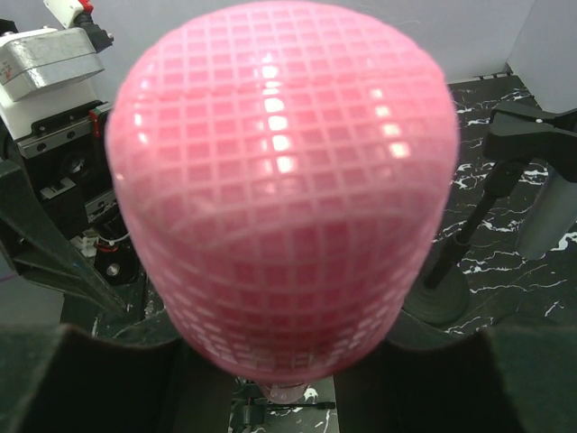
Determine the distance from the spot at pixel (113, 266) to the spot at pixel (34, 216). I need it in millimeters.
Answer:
366 mm
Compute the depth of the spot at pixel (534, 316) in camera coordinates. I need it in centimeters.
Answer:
46.5 cm
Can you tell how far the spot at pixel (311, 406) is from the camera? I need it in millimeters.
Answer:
432 mm
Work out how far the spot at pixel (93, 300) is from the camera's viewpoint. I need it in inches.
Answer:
9.8 in
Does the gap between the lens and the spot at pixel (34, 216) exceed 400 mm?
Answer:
No
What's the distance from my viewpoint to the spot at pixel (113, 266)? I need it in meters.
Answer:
0.545 m
